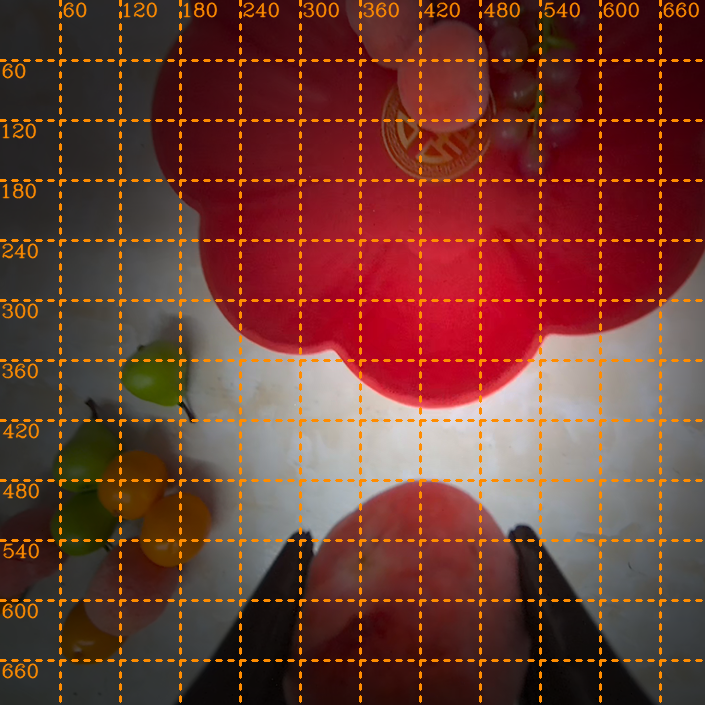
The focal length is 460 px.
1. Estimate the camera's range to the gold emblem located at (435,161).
23.6cm
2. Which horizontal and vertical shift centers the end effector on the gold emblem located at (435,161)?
1.4cm right, 3.8cm up
